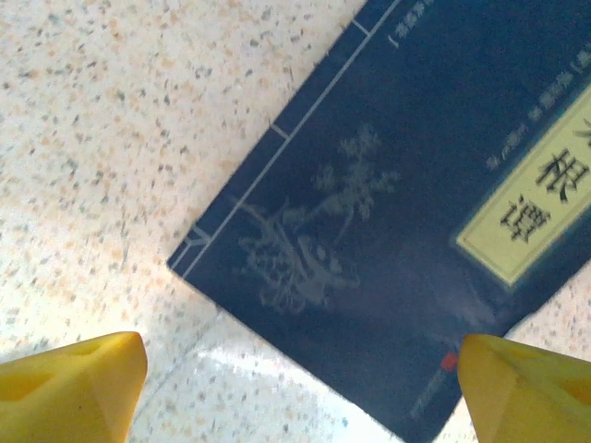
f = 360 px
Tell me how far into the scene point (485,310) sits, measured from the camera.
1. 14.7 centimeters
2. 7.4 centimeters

1

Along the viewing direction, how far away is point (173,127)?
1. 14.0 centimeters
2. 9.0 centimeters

1

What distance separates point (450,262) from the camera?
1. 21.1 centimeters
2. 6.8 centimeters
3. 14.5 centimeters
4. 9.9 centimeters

3

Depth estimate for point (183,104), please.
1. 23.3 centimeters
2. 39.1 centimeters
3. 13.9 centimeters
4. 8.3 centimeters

3

